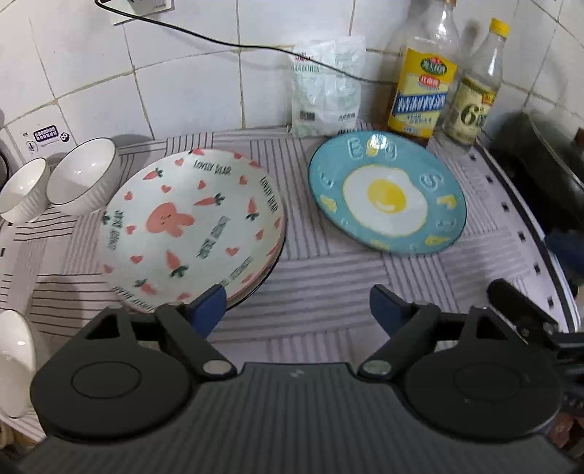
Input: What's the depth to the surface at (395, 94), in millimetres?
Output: It's about 368 millimetres away.
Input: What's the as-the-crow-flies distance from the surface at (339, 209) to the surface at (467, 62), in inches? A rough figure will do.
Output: Roughly 12 inches in a straight line.
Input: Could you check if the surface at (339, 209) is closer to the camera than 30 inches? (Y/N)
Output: Y
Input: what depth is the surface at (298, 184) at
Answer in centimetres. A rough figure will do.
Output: It's 34 centimetres away.
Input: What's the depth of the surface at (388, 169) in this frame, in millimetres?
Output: 352 millimetres from the camera.
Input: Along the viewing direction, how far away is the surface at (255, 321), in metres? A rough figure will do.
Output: The surface at (255, 321) sits about 0.24 metres away.
